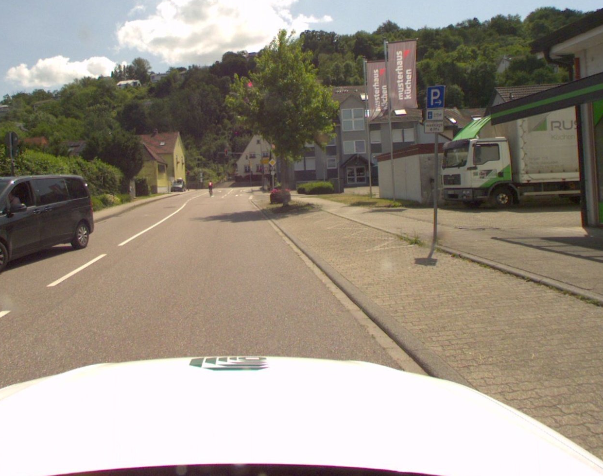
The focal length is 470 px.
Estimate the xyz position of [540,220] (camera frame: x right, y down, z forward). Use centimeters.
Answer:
(608, -56, 1372)

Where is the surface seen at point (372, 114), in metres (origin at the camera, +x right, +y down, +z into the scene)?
(3.35, -6.16, 23.98)

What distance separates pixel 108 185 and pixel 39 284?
89.6 ft

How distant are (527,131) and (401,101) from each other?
5.37m

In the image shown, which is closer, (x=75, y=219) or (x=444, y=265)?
(x=444, y=265)

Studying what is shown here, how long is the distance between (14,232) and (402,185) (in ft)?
58.4

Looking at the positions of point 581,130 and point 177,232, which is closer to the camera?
point 581,130

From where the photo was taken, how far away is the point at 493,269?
23.9 feet

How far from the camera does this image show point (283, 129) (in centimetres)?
2098

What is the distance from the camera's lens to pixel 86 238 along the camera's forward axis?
36.6 ft

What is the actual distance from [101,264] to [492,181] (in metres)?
14.1

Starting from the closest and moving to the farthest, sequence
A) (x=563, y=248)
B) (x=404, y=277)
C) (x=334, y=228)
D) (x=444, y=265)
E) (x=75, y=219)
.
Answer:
(x=404, y=277)
(x=444, y=265)
(x=563, y=248)
(x=75, y=219)
(x=334, y=228)

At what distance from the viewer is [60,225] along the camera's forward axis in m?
9.93

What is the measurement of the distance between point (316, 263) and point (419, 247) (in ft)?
6.75

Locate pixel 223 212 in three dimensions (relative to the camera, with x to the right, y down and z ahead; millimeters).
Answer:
(-3803, -1176, 21779)

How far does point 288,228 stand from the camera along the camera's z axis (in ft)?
47.3

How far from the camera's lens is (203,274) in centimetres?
763

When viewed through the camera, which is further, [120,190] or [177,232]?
[120,190]

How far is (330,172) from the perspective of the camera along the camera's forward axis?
5574 centimetres

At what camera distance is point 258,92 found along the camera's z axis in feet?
74.2

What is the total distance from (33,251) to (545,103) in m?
10.4

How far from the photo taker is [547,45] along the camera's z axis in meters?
11.3

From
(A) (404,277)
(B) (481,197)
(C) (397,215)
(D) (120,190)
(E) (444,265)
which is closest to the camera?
(A) (404,277)
